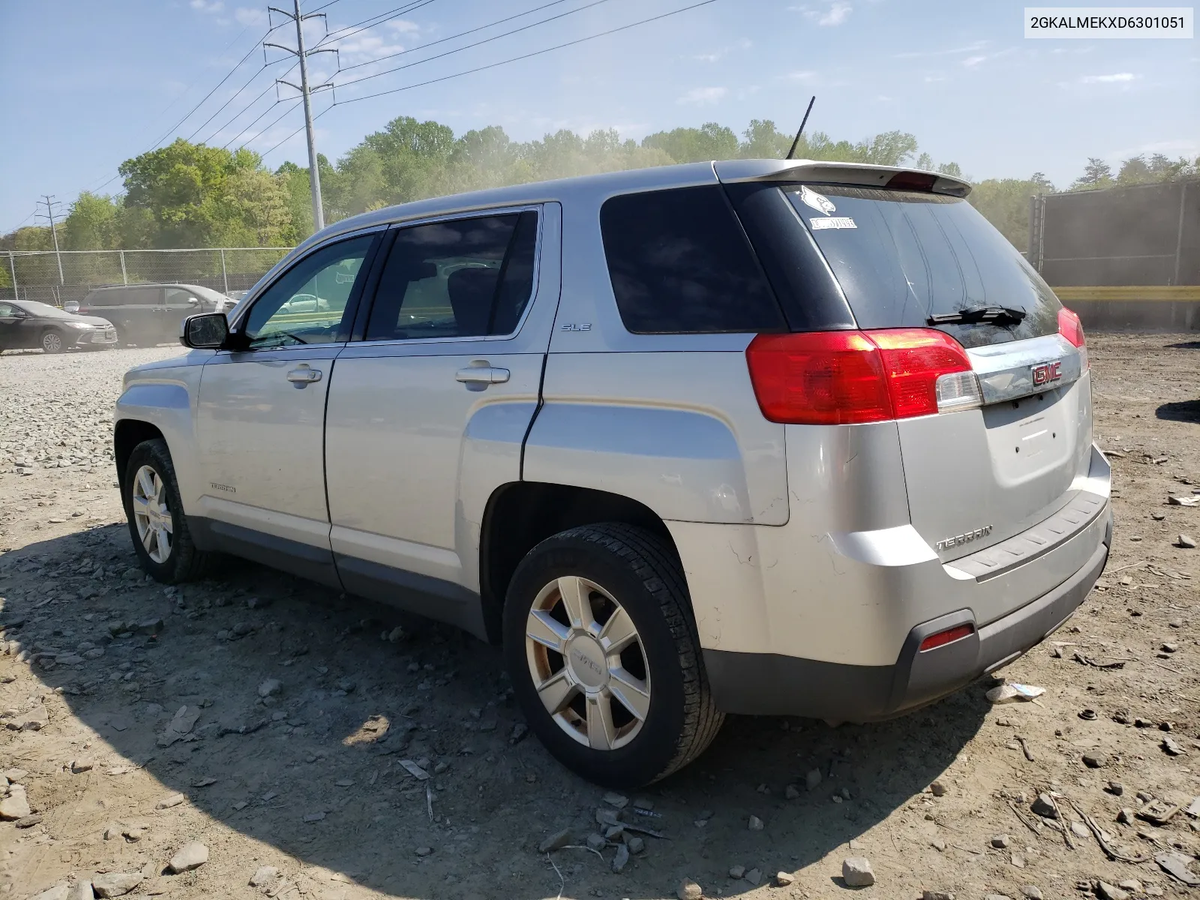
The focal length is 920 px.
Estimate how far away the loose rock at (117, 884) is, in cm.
261.5
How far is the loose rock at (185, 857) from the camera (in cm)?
272.5
